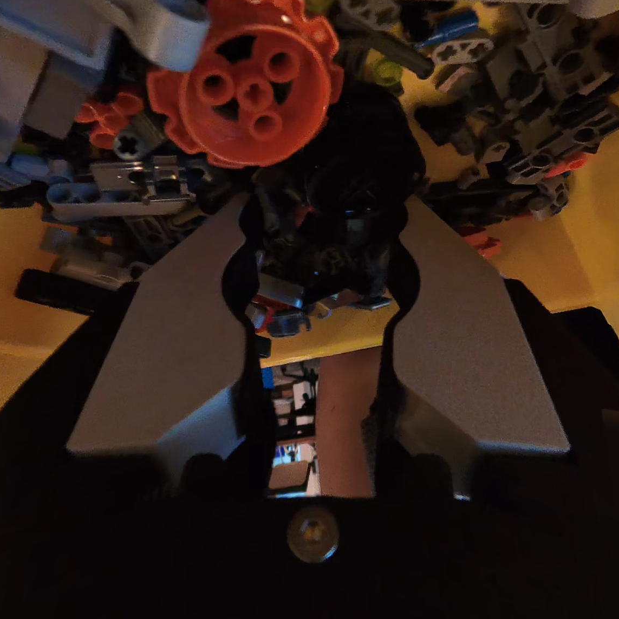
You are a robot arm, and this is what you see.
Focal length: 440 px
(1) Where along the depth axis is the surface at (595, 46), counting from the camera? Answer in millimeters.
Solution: ~99 mm
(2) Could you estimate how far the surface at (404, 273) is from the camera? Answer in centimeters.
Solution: ~10.0 cm
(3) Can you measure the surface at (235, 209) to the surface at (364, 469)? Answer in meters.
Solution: ~0.247 m
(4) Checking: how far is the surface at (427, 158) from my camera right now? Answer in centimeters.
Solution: ~14.7 cm
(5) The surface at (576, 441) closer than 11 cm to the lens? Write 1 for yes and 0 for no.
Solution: 1
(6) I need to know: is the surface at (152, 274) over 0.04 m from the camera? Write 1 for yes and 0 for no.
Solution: 1
